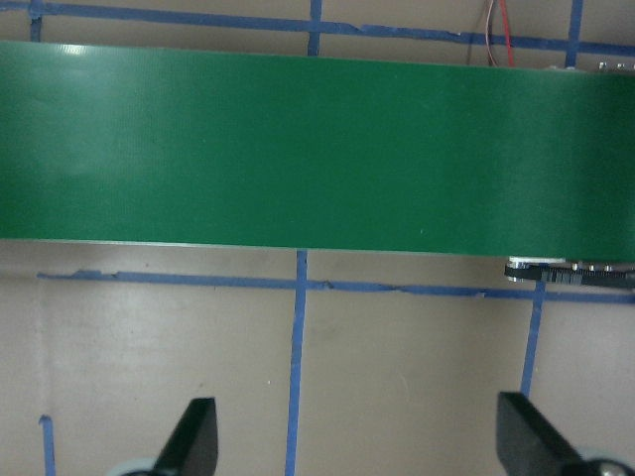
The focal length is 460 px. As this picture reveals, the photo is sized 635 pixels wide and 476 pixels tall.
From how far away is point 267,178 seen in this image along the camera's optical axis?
35.8 centimetres

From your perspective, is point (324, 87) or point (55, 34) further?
point (55, 34)

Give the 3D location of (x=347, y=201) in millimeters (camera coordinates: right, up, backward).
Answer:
(22, 29, -363)

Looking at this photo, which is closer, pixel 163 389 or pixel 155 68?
pixel 155 68

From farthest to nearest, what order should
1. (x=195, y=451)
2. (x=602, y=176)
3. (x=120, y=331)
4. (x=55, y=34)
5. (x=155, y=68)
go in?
(x=120, y=331) > (x=55, y=34) > (x=602, y=176) > (x=155, y=68) > (x=195, y=451)

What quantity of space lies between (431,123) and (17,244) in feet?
1.276

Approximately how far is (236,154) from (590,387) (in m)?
0.431

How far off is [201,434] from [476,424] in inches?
16.91

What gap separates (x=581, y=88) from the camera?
1.175 ft

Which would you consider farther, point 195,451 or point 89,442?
point 89,442

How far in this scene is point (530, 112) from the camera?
0.359 meters

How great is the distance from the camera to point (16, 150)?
348mm

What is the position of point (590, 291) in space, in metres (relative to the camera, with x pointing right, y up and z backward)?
(0.272, -0.053, -0.462)

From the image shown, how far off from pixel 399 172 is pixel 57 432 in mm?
426

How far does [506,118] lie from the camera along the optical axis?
359mm

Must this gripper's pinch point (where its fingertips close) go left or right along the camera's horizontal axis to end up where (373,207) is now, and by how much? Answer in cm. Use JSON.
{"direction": "right", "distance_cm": 3.1}

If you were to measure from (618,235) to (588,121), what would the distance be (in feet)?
0.315

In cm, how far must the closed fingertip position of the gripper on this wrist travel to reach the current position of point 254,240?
22.0

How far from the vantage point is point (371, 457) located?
1.591ft

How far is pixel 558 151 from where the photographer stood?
0.365 m

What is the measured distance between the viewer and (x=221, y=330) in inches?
17.85

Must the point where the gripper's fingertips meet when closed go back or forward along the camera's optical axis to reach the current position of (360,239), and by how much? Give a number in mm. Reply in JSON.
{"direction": "forward", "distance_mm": 206}

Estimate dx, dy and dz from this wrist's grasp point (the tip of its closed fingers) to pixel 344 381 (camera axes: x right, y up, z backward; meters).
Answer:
(0.014, -0.088, -0.308)

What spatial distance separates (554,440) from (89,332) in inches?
17.32

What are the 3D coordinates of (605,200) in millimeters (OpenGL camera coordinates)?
(231, 30, -372)

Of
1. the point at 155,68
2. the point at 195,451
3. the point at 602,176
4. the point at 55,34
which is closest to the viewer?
the point at 195,451

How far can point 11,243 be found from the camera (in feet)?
1.414
